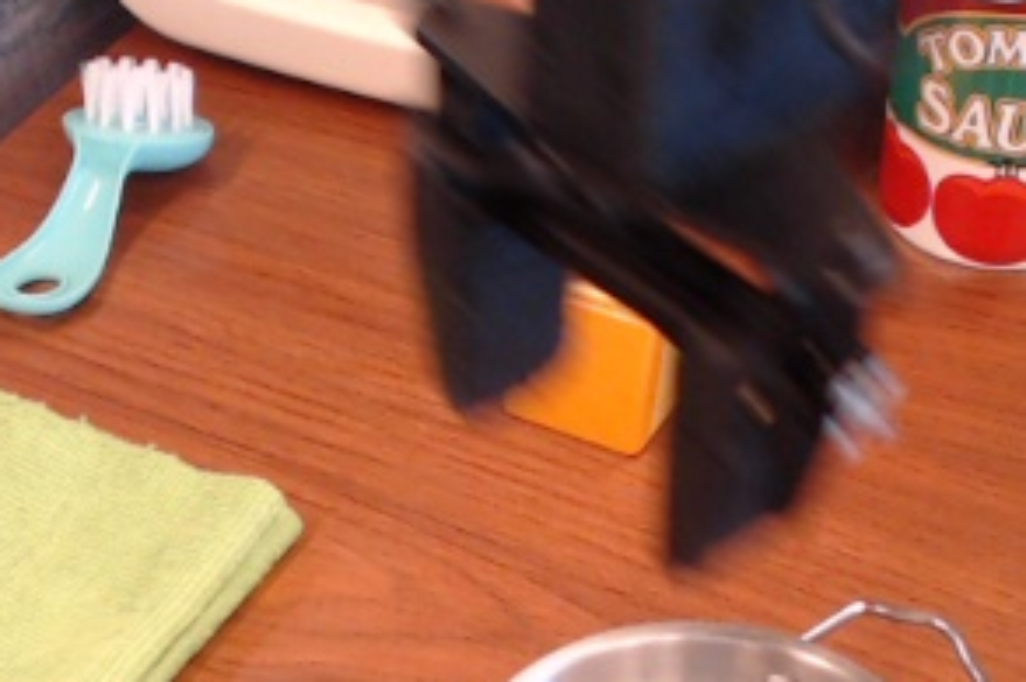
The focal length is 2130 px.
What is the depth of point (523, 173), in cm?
33.5
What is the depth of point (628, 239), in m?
0.322
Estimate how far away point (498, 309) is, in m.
0.355
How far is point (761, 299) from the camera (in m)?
0.299
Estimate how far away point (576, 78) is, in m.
0.300
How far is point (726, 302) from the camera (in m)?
0.310
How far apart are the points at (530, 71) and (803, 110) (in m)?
0.041
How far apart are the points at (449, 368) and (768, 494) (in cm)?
6.4
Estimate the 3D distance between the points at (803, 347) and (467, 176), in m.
0.068
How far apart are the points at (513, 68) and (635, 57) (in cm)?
4.1
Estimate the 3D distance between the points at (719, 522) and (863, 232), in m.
0.050
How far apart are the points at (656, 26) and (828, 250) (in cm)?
3.8
